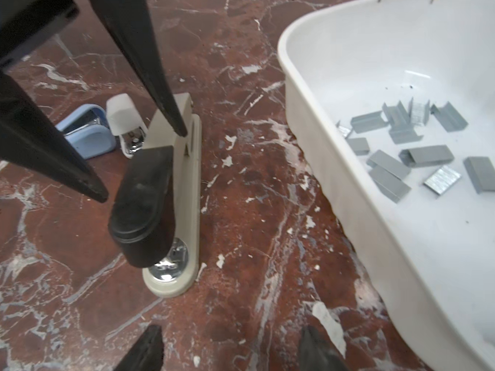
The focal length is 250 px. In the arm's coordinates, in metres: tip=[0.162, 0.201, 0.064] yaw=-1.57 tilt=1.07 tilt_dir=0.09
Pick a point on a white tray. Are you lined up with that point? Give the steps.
White tray: pixel (476, 264)
Going straight down, the gripper lands at: (240, 349)
Error right in the picture: about 0.141 m
Error up in the picture: about 0.037 m
Picture right, in the arm's axes = (cos(yaw), sin(yaw)) = (cos(-1.57), sin(-1.57)) = (0.001, -1.000)
Picture up, in the arm's axes = (-sin(yaw), cos(yaw)) = (1.000, 0.001)
Move = error right * picture right + error up * picture up = 0.141 * (0.001, -1.000) + 0.037 * (1.000, 0.001) = (0.037, -0.141) m
Target = tip + move = (0.162, 0.201) + (0.037, -0.141) = (0.199, 0.060) m
Distance to move = sqrt(0.037^2 + (-0.141)^2) = 0.146 m
Lined up (within 0.02 m)? 0.146 >= 0.02, so no
